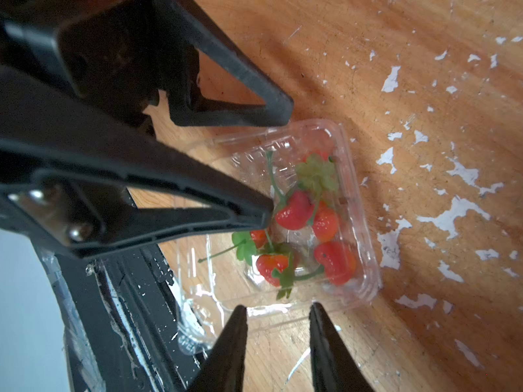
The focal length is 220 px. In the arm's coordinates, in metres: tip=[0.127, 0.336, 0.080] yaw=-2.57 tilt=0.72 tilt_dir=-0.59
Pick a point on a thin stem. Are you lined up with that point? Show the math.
Thin stem: pixel (217, 255)
Spot straight below the gripper: (312, 288)
Error right in the picture ~ -0.079 m
Error up in the picture ~ 0.018 m
Picture right, in the arm's axes = (cos(yaw), sin(yaw)) = (cos(-2.57), sin(-2.57)) = (-0.841, -0.541)
Picture up, in the arm's axes = (-sin(yaw), cos(yaw)) = (0.541, -0.841)
Move = error right * picture right + error up * picture up = -0.079 * (-0.841, -0.541) + 0.018 * (0.541, -0.841) = (0.076, 0.028) m
New position = tip + move = (0.127, 0.336) + (0.076, 0.028) = (0.203, 0.364) m
Length of the move = sqrt(0.076**2 + 0.028**2) = 0.081 m
Lined up (within 0.02 m)? 0.081 >= 0.02, so no
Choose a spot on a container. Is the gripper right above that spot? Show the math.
Container: pixel (219, 281)
Spot straight below the gripper: (312, 288)
Error right in the picture ~ -0.076 m
Error up in the picture ~ 0.000 m
Picture right, in the arm's axes = (cos(yaw), sin(yaw)) = (cos(-2.57), sin(-2.57)) = (-0.841, -0.541)
Picture up, in the arm's axes = (-sin(yaw), cos(yaw)) = (0.541, -0.841)
Move = error right * picture right + error up * picture up = -0.076 * (-0.841, -0.541) + 0.000 * (0.541, -0.841) = (0.064, 0.041) m
New position = tip + move = (0.127, 0.336) + (0.064, 0.041) = (0.191, 0.377) m
Length of the move = sqrt(0.064**2 + 0.041**2) = 0.076 m
Lined up (within 0.02 m)? 0.076 >= 0.02, so no
